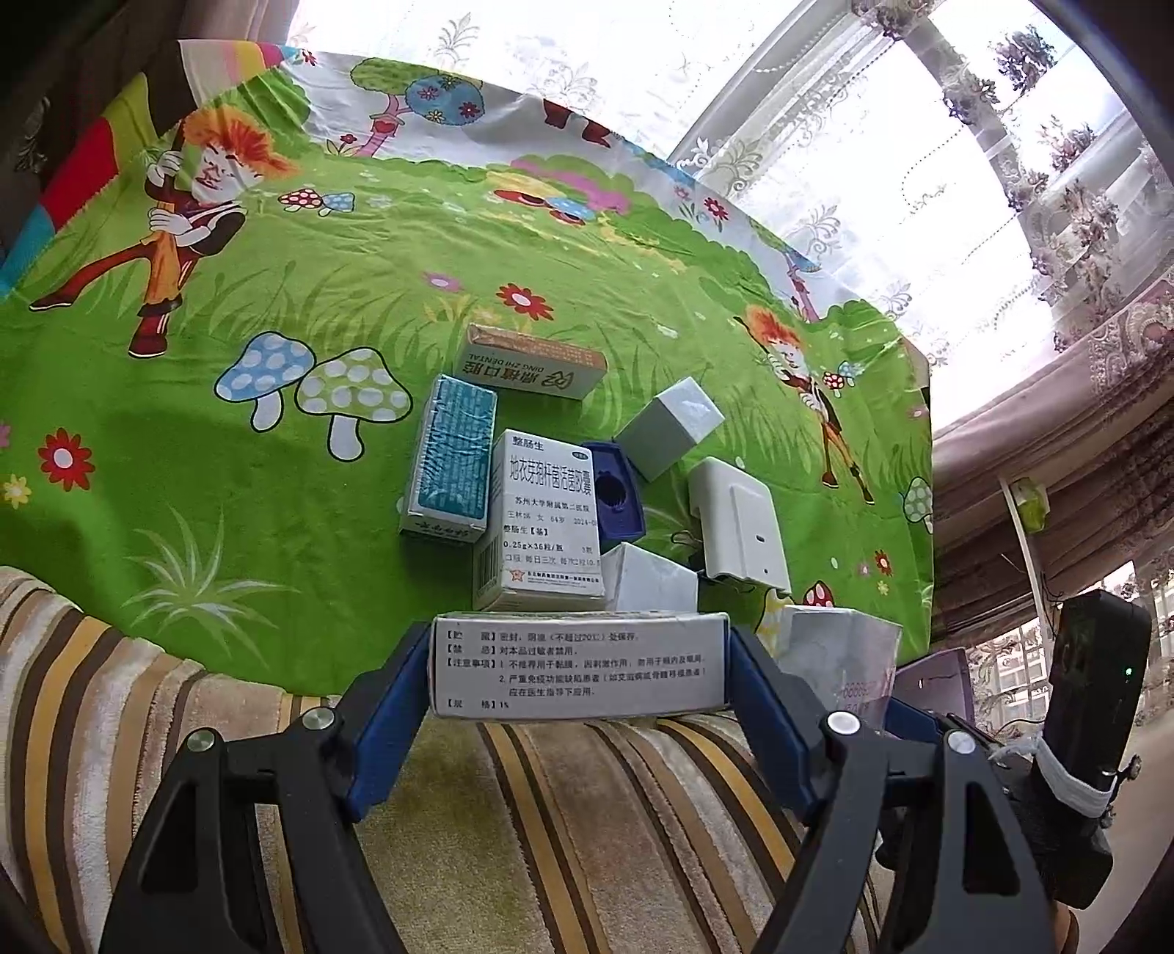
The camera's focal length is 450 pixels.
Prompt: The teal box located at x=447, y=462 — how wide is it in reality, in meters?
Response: roughly 0.031 meters

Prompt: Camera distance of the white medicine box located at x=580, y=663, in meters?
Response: roughly 0.099 meters

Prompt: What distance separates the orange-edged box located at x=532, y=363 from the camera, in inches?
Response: roughly 8.9 inches

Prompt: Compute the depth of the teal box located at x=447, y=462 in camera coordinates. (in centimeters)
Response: roughly 17.2 centimeters

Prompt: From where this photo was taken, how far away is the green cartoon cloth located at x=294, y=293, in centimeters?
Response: roughly 20.1 centimeters

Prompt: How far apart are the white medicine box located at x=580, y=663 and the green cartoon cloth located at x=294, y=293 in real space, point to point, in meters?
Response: roughly 0.249 meters

